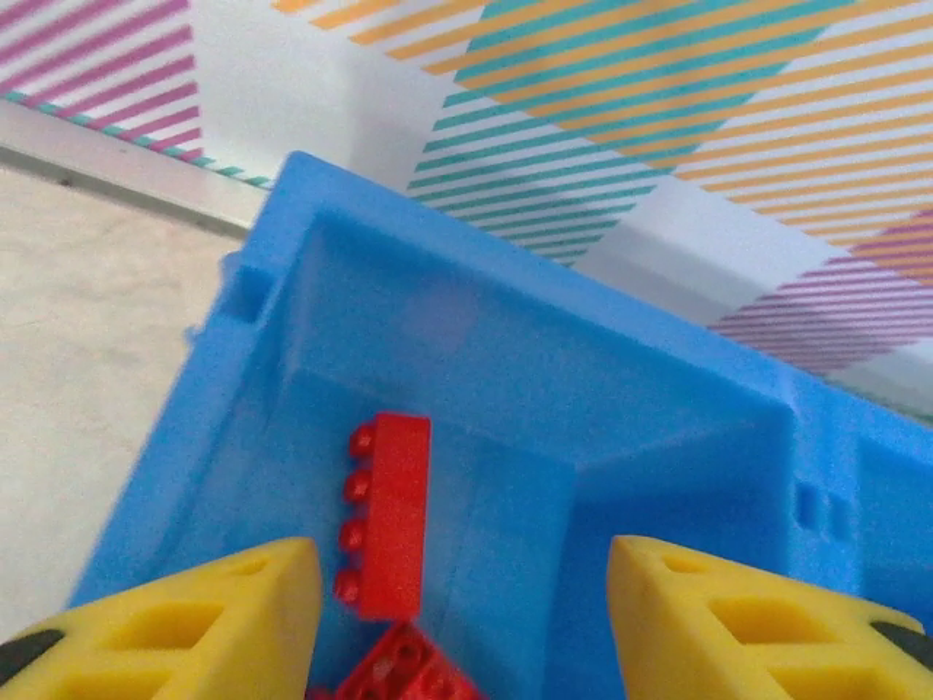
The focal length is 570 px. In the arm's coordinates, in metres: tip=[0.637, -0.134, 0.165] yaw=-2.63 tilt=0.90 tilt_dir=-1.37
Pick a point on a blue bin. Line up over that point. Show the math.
Blue bin: pixel (594, 416)
Going straight down, the gripper lands at: (349, 578)
Error right in the image ≈ 0.069 m
Error up in the image ≈ 0.049 m
Image right, in the arm's axes = (cos(yaw), sin(yaw)) = (cos(-2.63), sin(-2.63)) = (-0.872, -0.490)
Image up, in the arm's axes = (-sin(yaw), cos(yaw)) = (0.490, -0.872)
Move = error right × image right + error up × image up = 0.069 × (-0.872, -0.490) + 0.049 × (0.490, -0.872) = (-0.036, -0.077) m
Goal = tip + move = (0.637, -0.134) + (-0.036, -0.077) = (0.601, -0.211) m
Length of the move = √((-0.036)² + (-0.077)²) = 0.085 m
Lined up before the move (within 0.02 m)? 0.085 ≥ 0.02, so no
